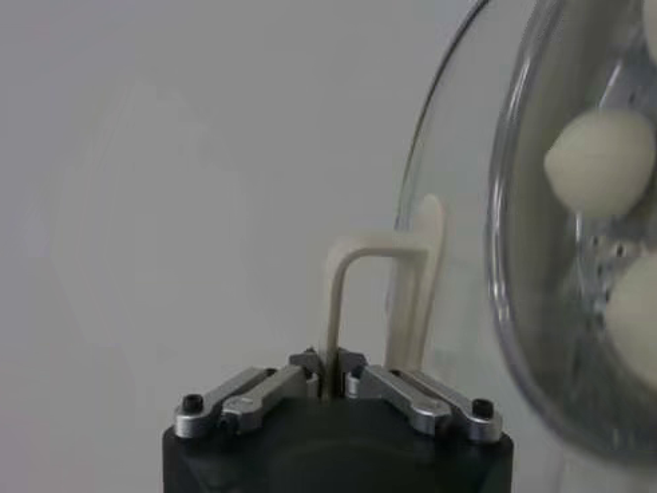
Looking at this photo, what's the depth of the point at (50, 437) (centimetres)?
Answer:
57 cm
Tell me how far into the scene the point at (76, 50) sits, measured from the camera. Give it in centimetres.
Answer:
46 cm
What distance separates the point at (252, 340) from the camera (centimetres)?
Answer:
55 cm
Give me the direct distance from the point at (76, 50) to the point at (252, 340). Give it in centimetres.
Answer:
39 cm
Estimate the distance from the camera to the point at (324, 46). Give it in centimetres.
Answer:
47 cm
